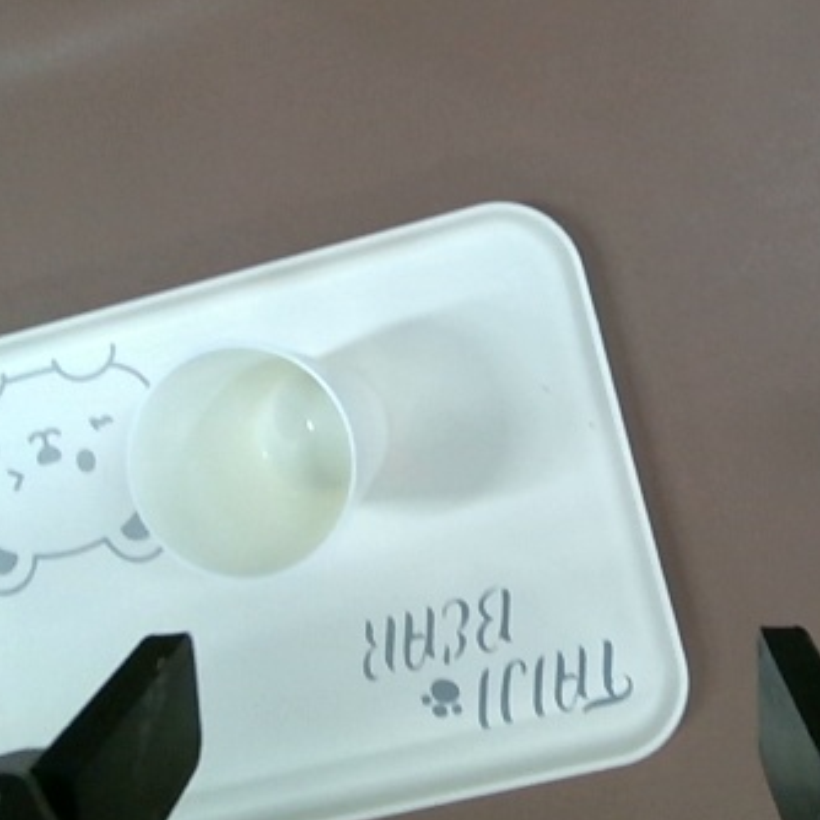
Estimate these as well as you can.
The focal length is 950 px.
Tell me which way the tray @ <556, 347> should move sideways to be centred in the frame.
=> Left
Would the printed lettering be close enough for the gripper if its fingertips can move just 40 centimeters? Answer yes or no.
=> Yes
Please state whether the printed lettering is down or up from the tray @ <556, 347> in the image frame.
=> Down
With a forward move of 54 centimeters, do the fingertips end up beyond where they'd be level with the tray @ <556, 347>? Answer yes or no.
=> Yes
